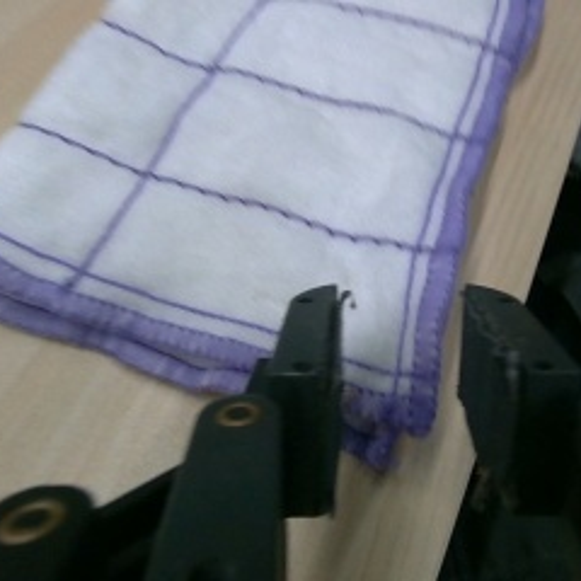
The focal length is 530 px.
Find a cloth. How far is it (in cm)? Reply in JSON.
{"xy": [238, 160], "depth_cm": 16.1}
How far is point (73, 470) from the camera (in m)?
0.117
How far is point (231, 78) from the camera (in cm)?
17.7
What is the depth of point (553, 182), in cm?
16.7
